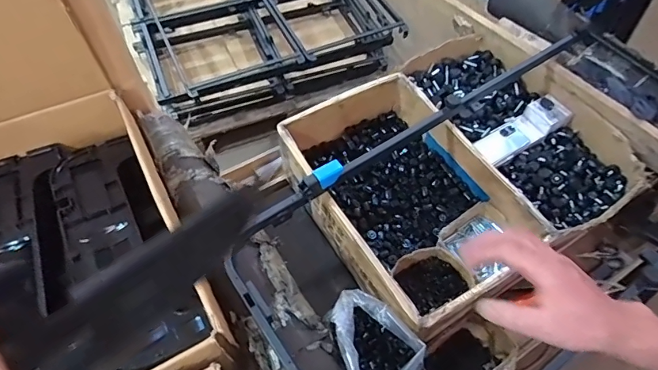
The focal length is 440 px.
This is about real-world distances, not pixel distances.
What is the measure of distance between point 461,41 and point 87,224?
99.5cm

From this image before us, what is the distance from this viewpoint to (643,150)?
984 millimetres

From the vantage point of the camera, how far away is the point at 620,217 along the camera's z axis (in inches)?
41.43

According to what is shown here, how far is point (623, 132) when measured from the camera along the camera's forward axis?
3.252ft

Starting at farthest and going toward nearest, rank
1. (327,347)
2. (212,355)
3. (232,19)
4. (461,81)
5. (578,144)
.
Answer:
1. (232,19)
2. (461,81)
3. (578,144)
4. (327,347)
5. (212,355)

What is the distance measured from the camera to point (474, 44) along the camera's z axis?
119.1 cm

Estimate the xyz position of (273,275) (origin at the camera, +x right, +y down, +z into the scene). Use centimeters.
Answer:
(-9.4, 15.5, 74.8)

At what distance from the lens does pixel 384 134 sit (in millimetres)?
1096

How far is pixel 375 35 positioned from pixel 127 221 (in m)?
1.562

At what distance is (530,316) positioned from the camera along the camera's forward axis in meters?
0.416

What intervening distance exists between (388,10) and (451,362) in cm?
168.0

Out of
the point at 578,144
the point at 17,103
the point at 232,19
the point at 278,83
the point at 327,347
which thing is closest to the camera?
the point at 327,347

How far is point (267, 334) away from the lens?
0.662 m

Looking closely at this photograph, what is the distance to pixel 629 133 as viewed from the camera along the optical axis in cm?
98.2

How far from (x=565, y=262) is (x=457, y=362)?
51.9 centimetres

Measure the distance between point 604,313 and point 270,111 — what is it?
5.512 ft

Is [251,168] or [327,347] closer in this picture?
[327,347]

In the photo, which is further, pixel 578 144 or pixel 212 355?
pixel 578 144

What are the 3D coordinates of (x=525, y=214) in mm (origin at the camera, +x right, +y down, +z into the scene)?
(393, 60, 855)

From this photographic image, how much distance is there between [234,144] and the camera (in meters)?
1.972

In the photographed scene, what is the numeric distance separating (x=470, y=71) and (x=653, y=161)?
49.2 cm

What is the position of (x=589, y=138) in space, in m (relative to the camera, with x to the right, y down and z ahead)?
(0.649, -0.115, 1.067)
